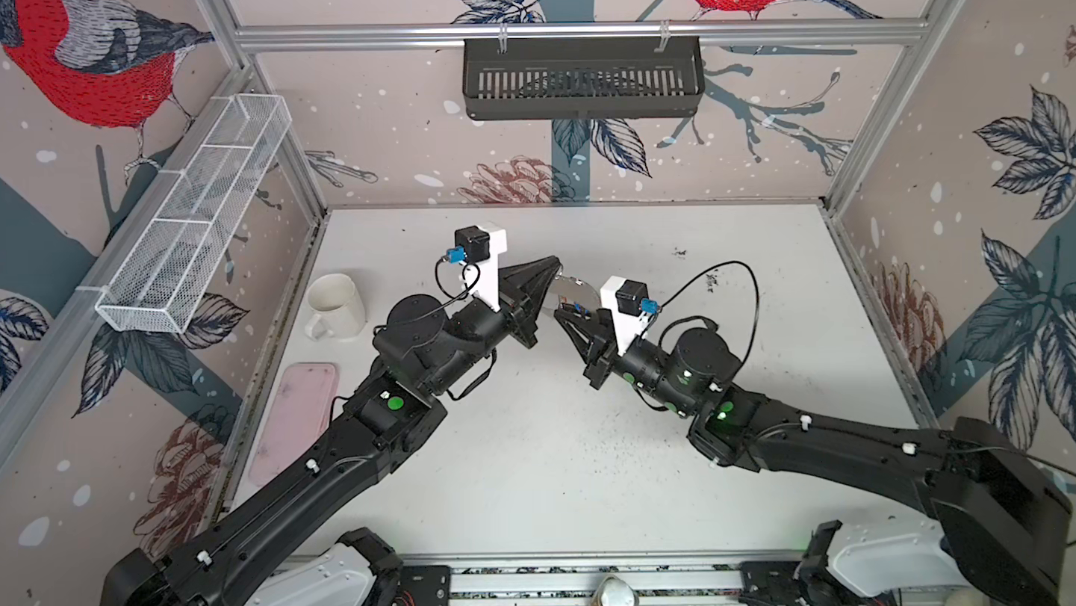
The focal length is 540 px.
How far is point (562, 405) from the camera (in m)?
0.934
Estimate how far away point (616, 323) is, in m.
0.632
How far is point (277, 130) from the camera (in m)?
0.955
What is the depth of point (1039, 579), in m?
0.411
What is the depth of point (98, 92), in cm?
70.6
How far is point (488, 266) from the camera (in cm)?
57.4
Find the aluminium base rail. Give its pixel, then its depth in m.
(484, 595), 0.759 m
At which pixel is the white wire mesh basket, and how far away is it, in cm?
(155, 285), 72.3 cm
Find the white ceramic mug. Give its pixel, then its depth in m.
(334, 300), 1.012 m
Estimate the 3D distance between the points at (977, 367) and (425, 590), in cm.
89.5
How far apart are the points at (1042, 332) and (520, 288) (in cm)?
70.8
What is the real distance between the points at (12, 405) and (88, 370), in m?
0.133
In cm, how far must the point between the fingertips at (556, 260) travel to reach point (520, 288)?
7.6
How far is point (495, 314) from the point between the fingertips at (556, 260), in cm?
10.9
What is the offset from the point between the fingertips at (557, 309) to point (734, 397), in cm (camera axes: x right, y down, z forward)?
20.6, 9.4, -7.9
